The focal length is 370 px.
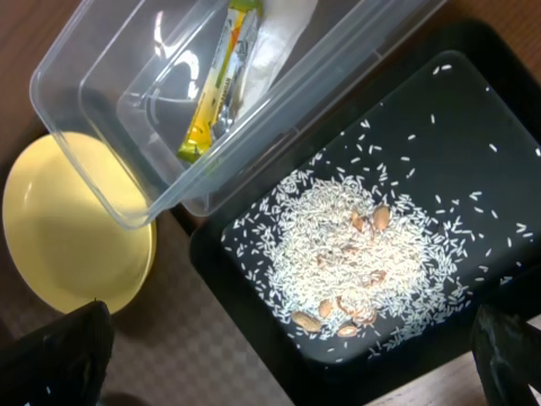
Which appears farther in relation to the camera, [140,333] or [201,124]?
[140,333]

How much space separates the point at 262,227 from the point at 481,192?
17.5 centimetres

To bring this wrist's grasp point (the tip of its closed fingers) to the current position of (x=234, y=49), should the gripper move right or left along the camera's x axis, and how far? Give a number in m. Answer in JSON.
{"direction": "left", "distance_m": 0.030}

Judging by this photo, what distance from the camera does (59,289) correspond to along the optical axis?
1.311 ft

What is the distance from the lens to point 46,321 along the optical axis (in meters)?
0.424

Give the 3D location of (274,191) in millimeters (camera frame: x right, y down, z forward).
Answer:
(4, -10, 312)

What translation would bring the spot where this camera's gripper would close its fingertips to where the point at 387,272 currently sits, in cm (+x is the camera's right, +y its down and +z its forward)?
(8.9, 2.1, 19.2)

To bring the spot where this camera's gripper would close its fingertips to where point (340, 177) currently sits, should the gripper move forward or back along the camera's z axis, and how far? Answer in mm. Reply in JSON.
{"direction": "forward", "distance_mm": 196}

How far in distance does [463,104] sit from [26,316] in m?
0.500

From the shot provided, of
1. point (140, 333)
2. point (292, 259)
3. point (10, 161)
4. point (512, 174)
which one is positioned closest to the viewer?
point (512, 174)

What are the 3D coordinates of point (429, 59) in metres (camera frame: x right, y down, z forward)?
(0.116, -0.104, 0.258)

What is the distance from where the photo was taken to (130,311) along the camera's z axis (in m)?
0.382

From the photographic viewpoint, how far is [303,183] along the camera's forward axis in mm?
303

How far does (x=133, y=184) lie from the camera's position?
0.285 m

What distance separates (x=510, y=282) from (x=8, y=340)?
20.88 inches

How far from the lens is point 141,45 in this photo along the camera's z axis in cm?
29.4

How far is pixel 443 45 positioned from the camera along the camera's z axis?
0.830ft

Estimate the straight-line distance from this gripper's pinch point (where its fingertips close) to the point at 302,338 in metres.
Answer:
0.246

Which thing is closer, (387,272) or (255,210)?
(387,272)

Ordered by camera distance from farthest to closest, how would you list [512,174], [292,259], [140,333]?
[140,333]
[292,259]
[512,174]

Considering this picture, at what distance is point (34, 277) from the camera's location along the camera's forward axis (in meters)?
0.401

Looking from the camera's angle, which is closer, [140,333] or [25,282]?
[140,333]

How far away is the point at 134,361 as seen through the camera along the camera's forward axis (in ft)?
1.277

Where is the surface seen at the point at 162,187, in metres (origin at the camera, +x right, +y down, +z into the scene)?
(-0.093, -0.013, 0.323)

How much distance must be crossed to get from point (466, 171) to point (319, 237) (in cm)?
12.2

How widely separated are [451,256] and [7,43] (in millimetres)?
476

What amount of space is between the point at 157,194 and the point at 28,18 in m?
0.245
